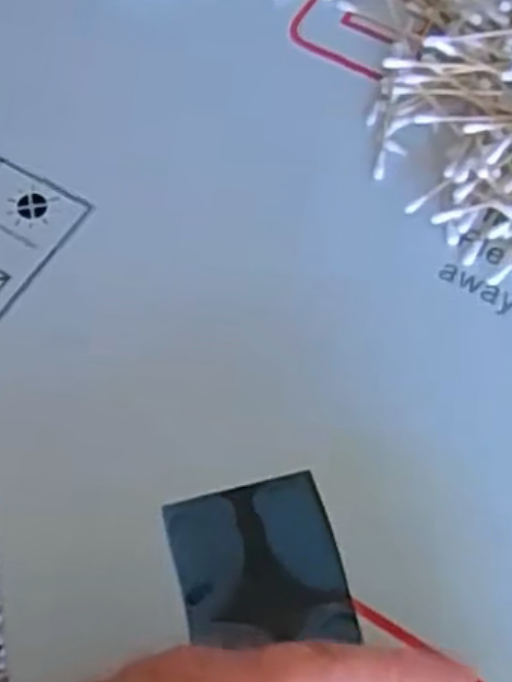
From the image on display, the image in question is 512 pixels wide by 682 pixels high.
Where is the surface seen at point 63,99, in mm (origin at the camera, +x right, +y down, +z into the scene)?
(-96, -121, 470)

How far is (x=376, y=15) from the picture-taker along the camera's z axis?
1.614 feet

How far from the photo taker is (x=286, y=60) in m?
0.48

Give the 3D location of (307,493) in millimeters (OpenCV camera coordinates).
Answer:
(19, 58, 383)

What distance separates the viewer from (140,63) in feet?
1.56

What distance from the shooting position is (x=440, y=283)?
16.64 inches

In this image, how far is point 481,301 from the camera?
42.0cm

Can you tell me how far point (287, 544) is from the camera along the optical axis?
373mm

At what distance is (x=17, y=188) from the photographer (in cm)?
43.6

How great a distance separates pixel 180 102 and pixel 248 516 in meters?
0.21

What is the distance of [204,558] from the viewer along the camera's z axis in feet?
1.21

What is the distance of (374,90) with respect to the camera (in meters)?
0.46

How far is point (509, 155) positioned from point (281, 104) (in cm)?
10.9

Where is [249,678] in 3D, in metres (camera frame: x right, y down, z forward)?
(-0.002, 0.095, 0.286)
